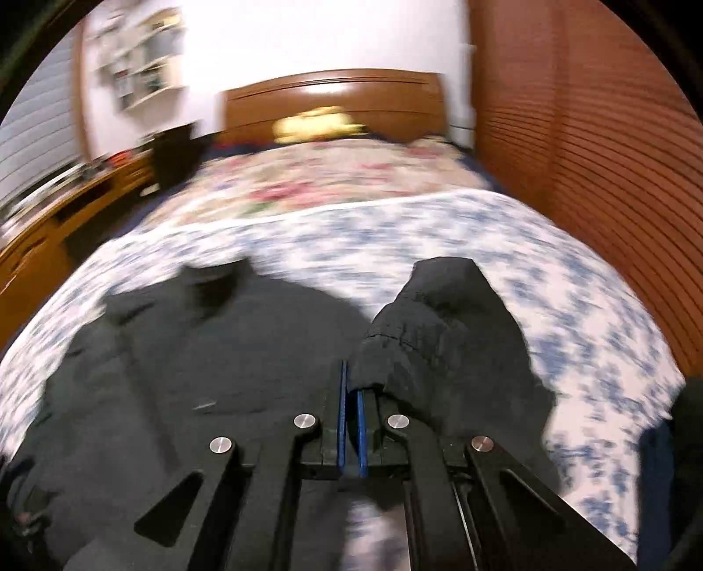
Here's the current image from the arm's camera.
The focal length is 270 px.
Operator: The surface at x=369, y=222 vs the surface at x=277, y=496, which is nearer the lens?
Robot: The surface at x=277, y=496
Operator: Looking at this photo, is the surface at x=220, y=352 or the surface at x=349, y=109 farther from where the picture was taken?
Robot: The surface at x=349, y=109
Operator: Is the surface at x=420, y=249 less than 45 inches out from the lens?
Robot: Yes
Operator: Compute the depth of the surface at x=351, y=68 in camera coordinates.
Robot: Roughly 53.5 inches
